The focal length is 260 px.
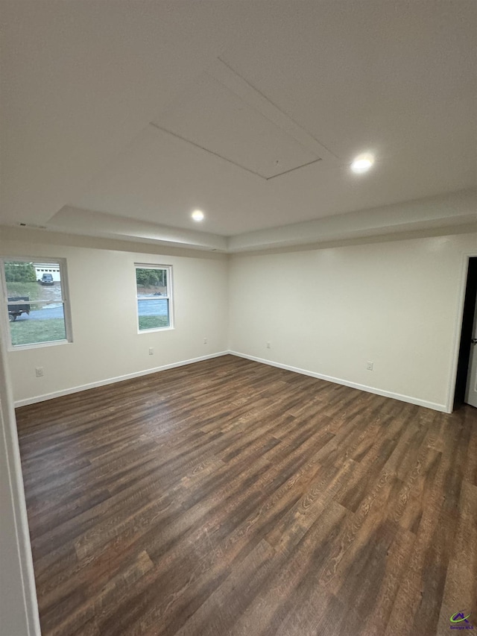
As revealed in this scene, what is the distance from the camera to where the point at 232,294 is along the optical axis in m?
5.83

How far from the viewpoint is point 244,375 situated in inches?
183

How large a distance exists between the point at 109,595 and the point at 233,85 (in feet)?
8.75

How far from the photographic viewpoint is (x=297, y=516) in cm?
182

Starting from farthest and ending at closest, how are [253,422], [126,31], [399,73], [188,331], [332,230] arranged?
1. [188,331]
2. [332,230]
3. [253,422]
4. [399,73]
5. [126,31]

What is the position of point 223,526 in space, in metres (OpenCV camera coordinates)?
(-0.10, 1.39, 1.75)

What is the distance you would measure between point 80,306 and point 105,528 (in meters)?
2.95

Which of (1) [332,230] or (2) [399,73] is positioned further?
(1) [332,230]

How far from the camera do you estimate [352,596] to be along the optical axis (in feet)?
4.50

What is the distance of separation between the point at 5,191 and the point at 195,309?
11.5 ft

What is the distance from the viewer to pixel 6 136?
131cm

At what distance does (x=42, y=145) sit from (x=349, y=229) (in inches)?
128

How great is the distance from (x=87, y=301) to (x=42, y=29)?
3507 mm

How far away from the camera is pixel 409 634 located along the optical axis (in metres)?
1.24

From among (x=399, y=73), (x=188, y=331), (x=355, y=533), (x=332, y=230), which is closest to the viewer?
(x=399, y=73)

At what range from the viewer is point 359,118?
1.53 metres

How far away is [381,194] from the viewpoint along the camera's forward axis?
2.72m

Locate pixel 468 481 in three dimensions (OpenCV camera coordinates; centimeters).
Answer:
(190, 135, 215)

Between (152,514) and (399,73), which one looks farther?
(152,514)

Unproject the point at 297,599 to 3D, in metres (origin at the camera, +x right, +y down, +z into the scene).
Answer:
(0.31, 1.46, 1.35)

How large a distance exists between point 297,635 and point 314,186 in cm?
308

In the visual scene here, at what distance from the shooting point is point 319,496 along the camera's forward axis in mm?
1994
